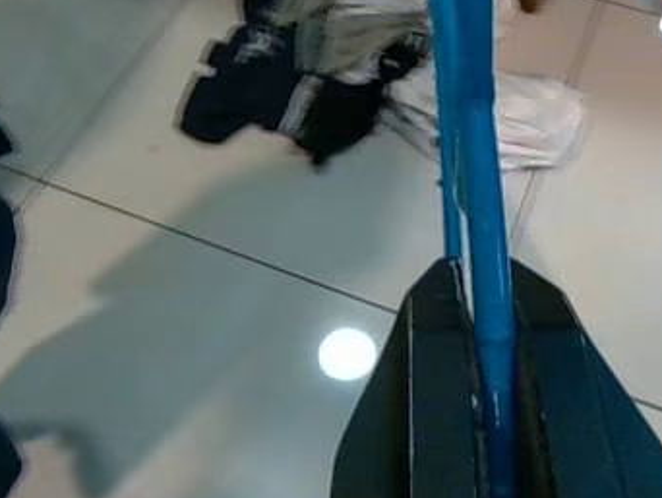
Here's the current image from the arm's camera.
Q: From this vantage point, how far off is pixel (560, 20) in cm? Roughly is fine. Write numbers in words.
A: one hundred ten centimetres
Q: Need to know the nearer one: pixel (119, 103) or pixel (571, 495).
A: pixel (571, 495)
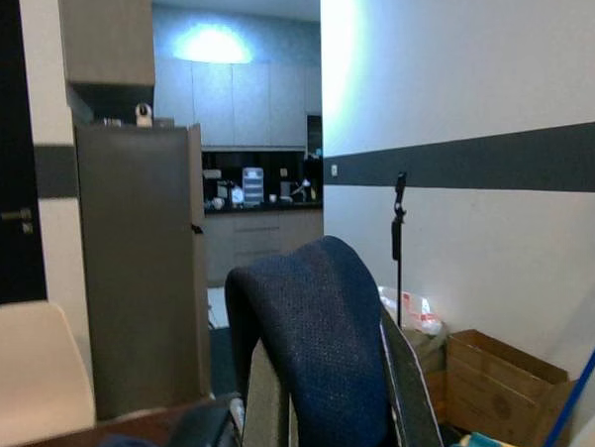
Q: From this vantage point, how far off is pixel (278, 382) in cm? Roughly is fine. Write numbers in words.
A: seven centimetres
Q: Need to know the nearer one: pixel (341, 346) or pixel (485, 360).
A: pixel (341, 346)
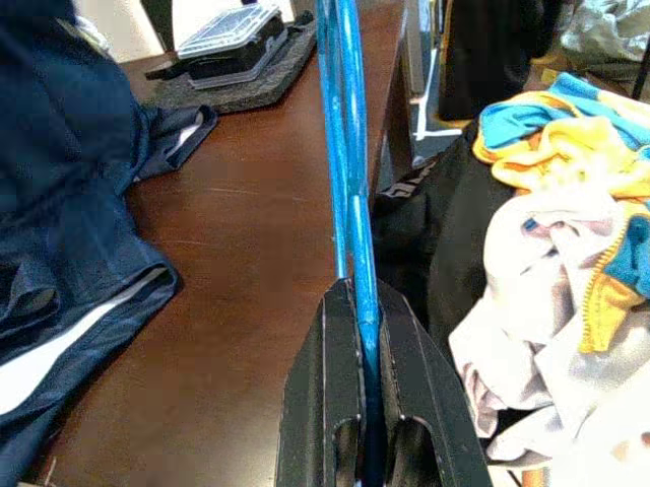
Q: From this vantage point, how far off is pixel (345, 301) in cm? Roughly is fine. Write numbers in words.
A: nine centimetres
Q: Need to know the nearer one: pixel (202, 335) or pixel (311, 61).
A: pixel (202, 335)
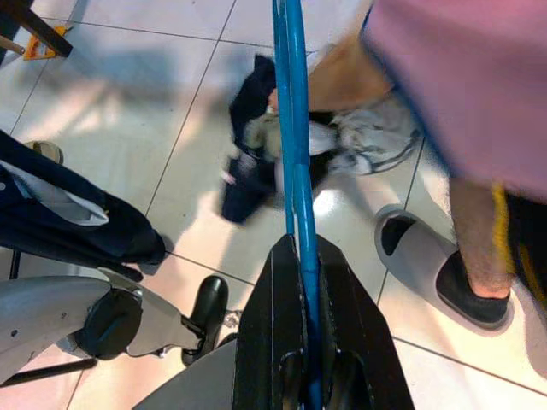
Q: From this vantage point, how far off is pixel (400, 295) in cm? Roughly is fine. Write numbers in words.
A: sixty-four centimetres
